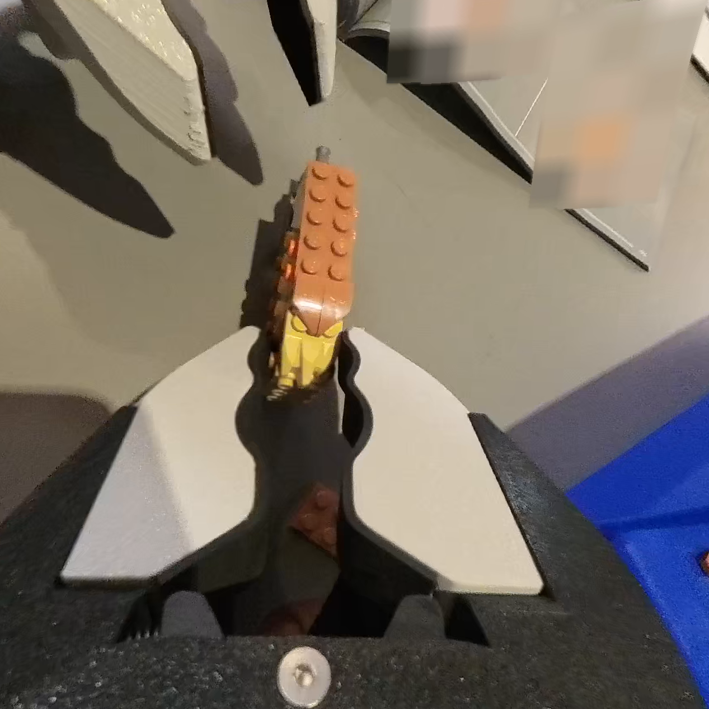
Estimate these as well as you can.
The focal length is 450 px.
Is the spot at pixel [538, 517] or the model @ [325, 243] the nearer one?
the spot at pixel [538, 517]

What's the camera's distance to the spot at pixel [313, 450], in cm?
15.4 centimeters

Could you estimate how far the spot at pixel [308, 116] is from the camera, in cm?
19.6 centimeters

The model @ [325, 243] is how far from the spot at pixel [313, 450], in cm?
6.9 centimeters

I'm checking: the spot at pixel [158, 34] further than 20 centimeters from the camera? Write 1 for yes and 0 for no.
0

